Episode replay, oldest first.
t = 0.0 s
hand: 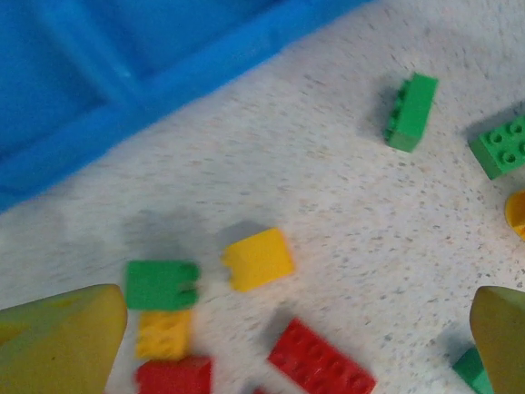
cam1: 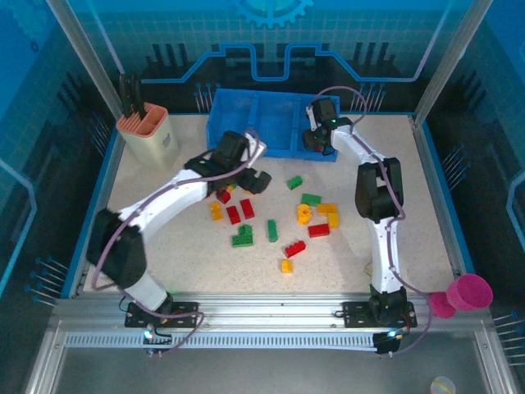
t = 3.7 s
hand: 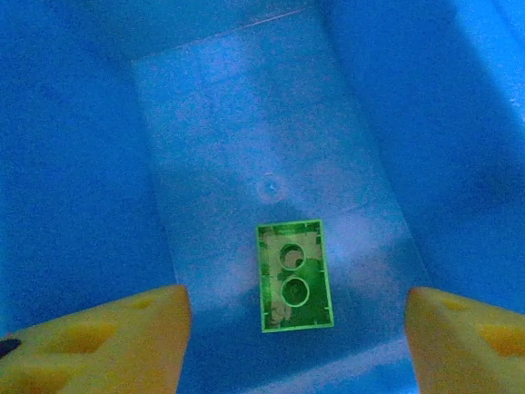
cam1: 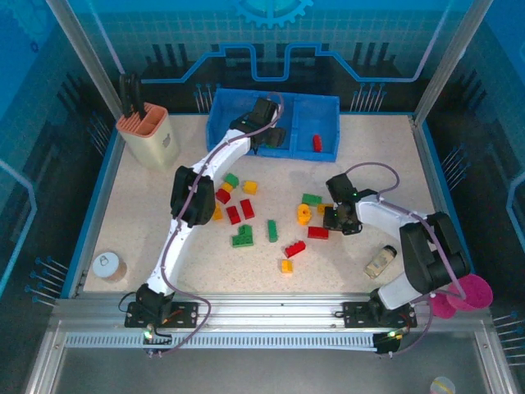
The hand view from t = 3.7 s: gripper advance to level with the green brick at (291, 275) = 5.7 cm.
